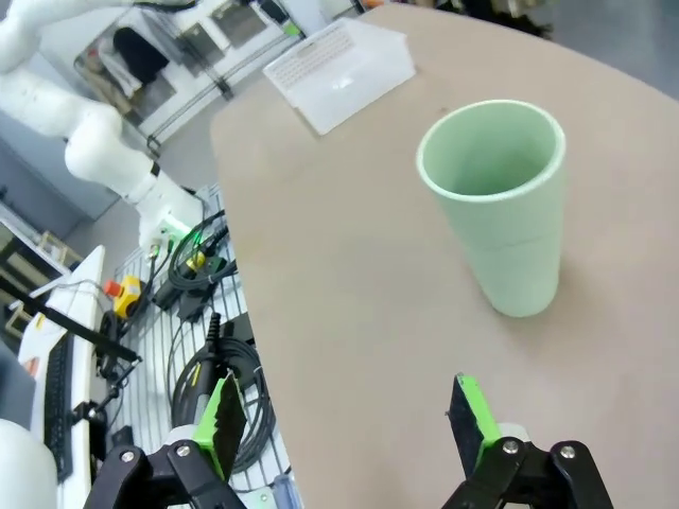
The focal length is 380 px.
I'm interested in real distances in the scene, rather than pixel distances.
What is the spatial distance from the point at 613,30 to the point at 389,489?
2.677 metres

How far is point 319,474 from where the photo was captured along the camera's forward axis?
0.303 meters

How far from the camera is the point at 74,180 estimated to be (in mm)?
3230

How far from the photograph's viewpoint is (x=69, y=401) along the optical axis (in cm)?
68.6

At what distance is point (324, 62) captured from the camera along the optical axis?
0.756m

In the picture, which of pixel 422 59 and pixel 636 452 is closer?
pixel 636 452

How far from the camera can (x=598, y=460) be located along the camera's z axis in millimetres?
207

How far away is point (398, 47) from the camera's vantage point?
0.525 metres

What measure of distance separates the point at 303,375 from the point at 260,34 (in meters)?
3.880

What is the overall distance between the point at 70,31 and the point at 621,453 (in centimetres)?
426.4

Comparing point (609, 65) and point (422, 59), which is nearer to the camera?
point (422, 59)

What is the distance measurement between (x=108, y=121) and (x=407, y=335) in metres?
0.757

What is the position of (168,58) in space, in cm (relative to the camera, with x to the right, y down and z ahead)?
(-166.7, -202.4, 307.9)

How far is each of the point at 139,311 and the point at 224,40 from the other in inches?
134.58

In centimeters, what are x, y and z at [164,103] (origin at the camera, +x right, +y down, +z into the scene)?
(-177.9, -167.0, 337.6)

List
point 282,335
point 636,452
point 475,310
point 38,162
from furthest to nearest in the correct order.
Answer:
point 38,162, point 282,335, point 475,310, point 636,452

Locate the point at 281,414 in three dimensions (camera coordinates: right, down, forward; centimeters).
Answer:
(-5.8, 14.2, 35.6)

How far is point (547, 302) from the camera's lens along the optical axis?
0.943ft

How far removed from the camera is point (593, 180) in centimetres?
32.6

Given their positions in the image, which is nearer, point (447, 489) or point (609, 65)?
point (447, 489)

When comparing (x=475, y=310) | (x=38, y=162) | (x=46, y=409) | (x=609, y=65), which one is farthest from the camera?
(x=38, y=162)

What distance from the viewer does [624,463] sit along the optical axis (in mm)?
195

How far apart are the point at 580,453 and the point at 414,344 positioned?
0.256 metres
